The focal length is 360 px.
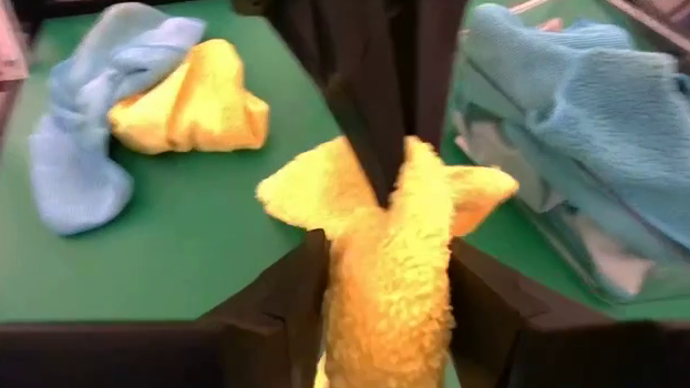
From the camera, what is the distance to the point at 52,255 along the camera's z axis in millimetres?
310

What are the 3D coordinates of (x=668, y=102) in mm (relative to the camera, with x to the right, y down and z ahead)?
(178, -50, 197)

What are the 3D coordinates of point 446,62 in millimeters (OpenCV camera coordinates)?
(27, -35, 96)

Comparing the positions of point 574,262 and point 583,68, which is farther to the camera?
point 574,262

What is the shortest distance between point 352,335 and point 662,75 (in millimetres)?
227

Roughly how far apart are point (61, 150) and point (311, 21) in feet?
1.06

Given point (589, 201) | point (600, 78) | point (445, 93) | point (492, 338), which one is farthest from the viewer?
point (589, 201)

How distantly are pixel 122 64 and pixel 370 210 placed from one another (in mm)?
318

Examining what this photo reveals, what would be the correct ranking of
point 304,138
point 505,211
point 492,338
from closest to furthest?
point 492,338 → point 505,211 → point 304,138

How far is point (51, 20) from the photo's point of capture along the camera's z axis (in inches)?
18.56

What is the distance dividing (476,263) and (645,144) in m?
0.19

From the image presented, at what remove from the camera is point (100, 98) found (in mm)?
323

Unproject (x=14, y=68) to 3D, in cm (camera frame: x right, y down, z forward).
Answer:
(-39.2, -14.9, 42.1)

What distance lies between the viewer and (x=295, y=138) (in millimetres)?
368

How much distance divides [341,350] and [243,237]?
244 mm

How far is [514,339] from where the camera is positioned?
2.42 inches

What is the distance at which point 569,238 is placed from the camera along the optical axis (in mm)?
297

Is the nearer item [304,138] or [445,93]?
[445,93]

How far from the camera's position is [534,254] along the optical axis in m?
0.30

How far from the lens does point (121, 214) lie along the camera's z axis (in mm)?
329

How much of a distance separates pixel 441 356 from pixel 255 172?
293mm

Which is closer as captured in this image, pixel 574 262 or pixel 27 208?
pixel 574 262

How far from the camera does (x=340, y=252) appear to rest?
10.1cm
